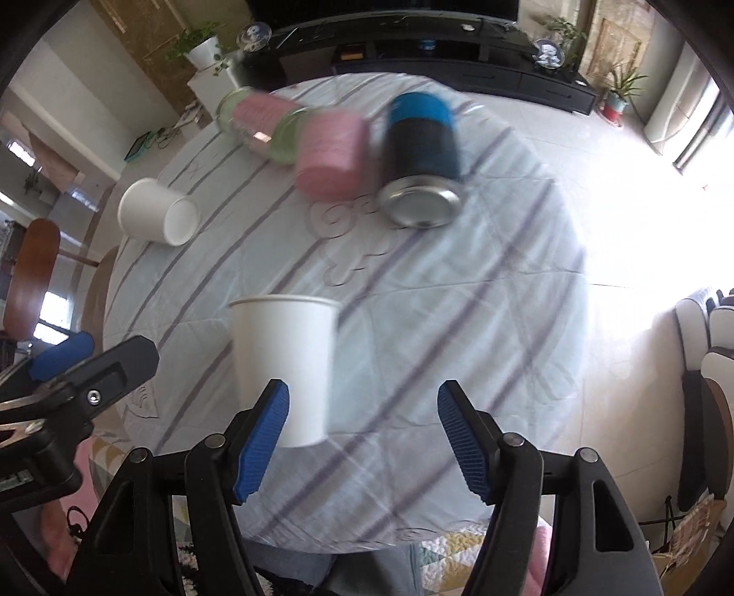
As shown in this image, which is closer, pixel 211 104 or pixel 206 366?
pixel 206 366

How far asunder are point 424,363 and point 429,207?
10.8cm

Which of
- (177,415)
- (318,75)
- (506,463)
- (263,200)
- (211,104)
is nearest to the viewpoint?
(506,463)

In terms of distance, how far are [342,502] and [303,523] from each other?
0.041 m

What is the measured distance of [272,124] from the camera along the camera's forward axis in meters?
0.202

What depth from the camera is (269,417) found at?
9.3 centimetres

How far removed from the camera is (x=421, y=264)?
8.20 inches

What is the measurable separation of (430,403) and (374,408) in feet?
0.128

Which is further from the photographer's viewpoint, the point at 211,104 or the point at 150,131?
the point at 150,131

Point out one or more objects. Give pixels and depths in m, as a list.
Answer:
- round table (481, 321): 0.189 m
- white paper cup (286, 367): 0.152 m

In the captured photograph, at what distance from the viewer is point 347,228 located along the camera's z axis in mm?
227

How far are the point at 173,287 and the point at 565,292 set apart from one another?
1.188 feet

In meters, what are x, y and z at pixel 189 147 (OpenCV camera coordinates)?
(-0.256, -0.247, 0.308)

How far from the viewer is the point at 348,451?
18.4 cm

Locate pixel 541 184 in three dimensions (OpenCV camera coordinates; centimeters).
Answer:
(17.0, -12.2, 20.8)

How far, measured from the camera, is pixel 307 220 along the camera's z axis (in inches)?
9.30

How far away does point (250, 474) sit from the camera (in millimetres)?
69

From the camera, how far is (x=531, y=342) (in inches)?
7.04
